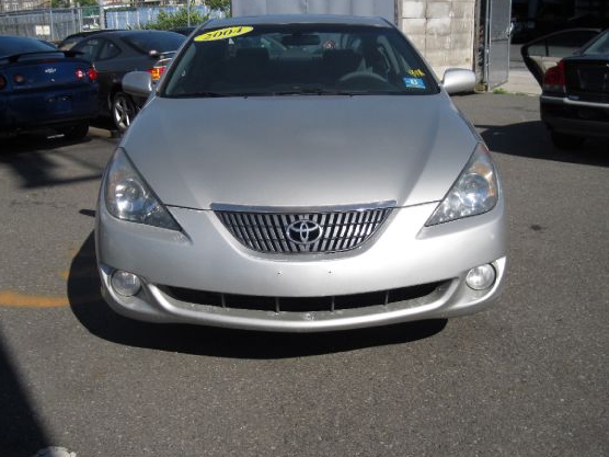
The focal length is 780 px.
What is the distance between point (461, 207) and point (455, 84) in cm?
196

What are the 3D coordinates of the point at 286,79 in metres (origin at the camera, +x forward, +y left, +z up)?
(4.66, 0.11, 0.89)

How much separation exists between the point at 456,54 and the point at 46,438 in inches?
570

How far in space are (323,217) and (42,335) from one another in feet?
5.60

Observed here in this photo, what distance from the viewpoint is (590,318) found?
13.5 feet

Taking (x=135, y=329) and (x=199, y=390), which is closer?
(x=199, y=390)

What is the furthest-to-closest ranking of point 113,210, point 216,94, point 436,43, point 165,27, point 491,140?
point 165,27 → point 436,43 → point 491,140 → point 216,94 → point 113,210

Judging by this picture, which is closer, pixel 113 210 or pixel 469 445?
pixel 469 445

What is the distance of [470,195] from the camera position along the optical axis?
3512 mm

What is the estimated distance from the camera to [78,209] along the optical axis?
21.5 ft

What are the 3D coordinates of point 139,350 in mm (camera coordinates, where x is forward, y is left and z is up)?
(3796, 801, -591)

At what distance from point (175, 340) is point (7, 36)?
771 cm

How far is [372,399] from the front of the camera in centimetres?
331

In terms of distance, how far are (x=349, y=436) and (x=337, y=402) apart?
0.88 feet

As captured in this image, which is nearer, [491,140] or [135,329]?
[135,329]

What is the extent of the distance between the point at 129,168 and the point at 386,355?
1490 mm

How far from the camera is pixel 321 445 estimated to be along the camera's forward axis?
2980 mm

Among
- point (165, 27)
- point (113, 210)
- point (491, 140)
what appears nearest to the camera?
point (113, 210)

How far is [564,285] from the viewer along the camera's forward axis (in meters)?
4.61

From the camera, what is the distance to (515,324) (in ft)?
13.2

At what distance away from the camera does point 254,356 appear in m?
3.71

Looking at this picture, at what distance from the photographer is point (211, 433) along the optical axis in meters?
3.07

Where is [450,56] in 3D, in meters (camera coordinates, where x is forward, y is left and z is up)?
(16.09, -3.03, 3.56)
